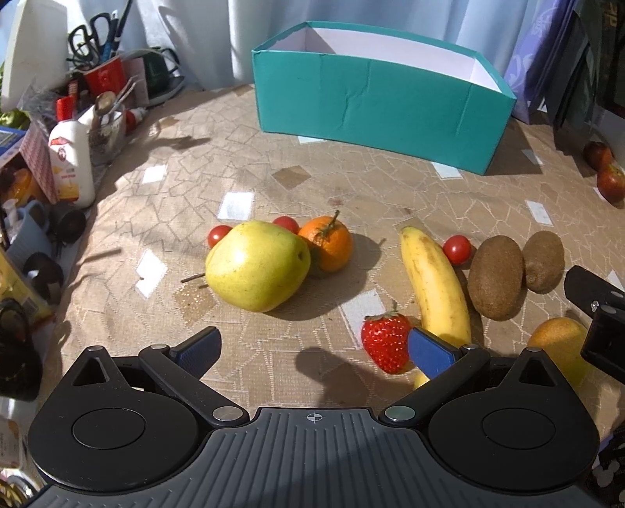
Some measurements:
[request] Find the depth of the strawberry located at <386, 344>. I need it in centimetres.
[reply] 17.0
[request] Find the depth of the teal box located at <383, 106>. I need it in centimetres.
[reply] 27.2
[request] Find the depth of pixel <450, 278>. I need it in centimetres.
[reply] 19.0
[request] Find the depth of pixel <208, 225>. I need it in centimetres.
[reply] 25.7
[request] Find the depth of pixel <305, 202>. I need it in centimetres.
[reply] 27.0
[request] Find the depth of pixel <123, 92>. I need it in centimetres.
[reply] 32.1
